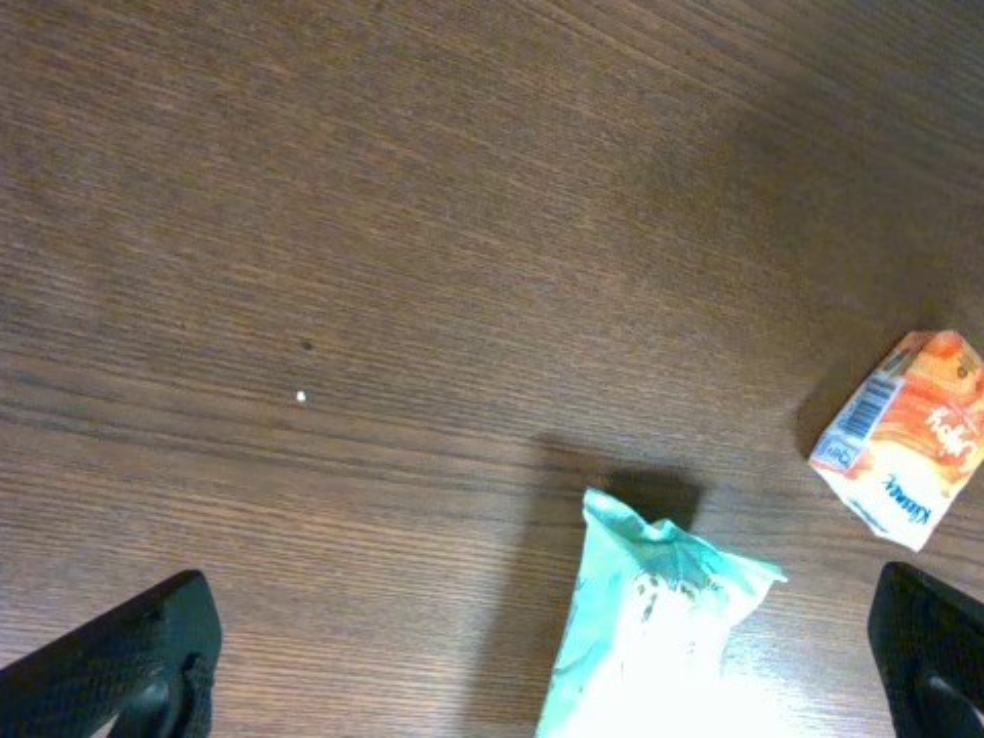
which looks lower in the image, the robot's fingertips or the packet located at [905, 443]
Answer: the robot's fingertips
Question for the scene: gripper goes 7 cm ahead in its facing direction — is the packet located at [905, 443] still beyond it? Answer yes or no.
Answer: yes
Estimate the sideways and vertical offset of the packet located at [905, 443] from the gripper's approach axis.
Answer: 0.138 m to the right and 0.066 m down
